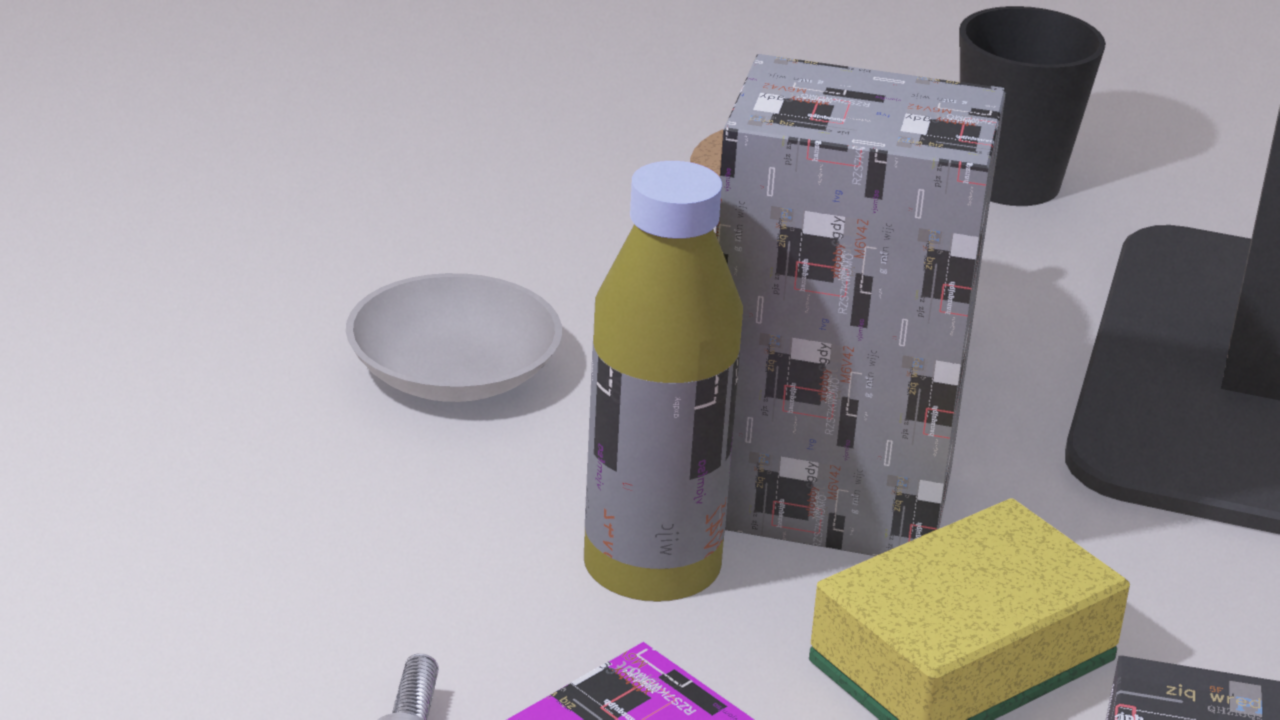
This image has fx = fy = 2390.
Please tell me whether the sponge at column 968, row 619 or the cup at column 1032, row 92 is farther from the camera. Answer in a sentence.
I think the cup.
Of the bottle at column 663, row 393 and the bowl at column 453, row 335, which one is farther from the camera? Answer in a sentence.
It's the bowl.
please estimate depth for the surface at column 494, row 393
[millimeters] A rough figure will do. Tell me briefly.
Close to 944 mm.
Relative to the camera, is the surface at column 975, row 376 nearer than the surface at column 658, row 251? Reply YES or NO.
NO.
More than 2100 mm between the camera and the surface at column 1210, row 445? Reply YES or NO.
NO.
